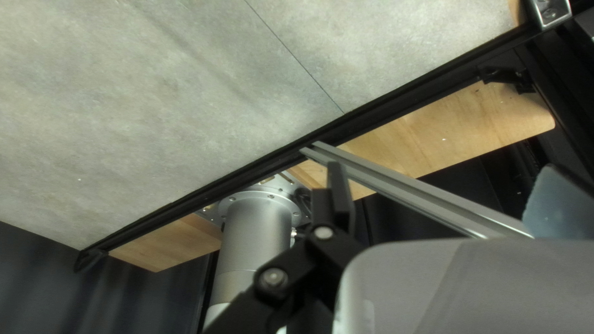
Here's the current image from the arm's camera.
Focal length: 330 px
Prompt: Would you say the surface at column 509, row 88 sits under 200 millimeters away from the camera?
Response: Nope

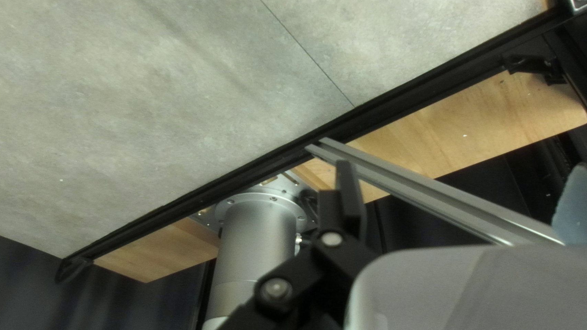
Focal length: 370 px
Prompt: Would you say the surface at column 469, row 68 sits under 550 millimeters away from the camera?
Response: Yep

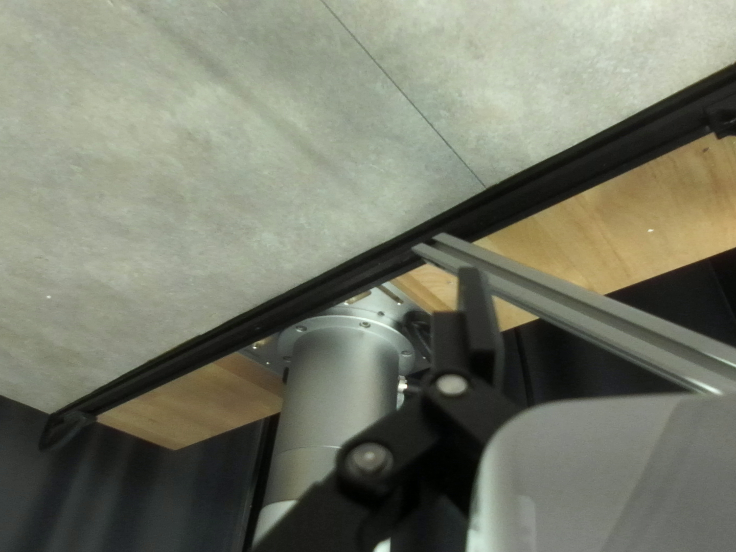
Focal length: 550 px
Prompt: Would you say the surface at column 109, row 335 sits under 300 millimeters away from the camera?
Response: Nope

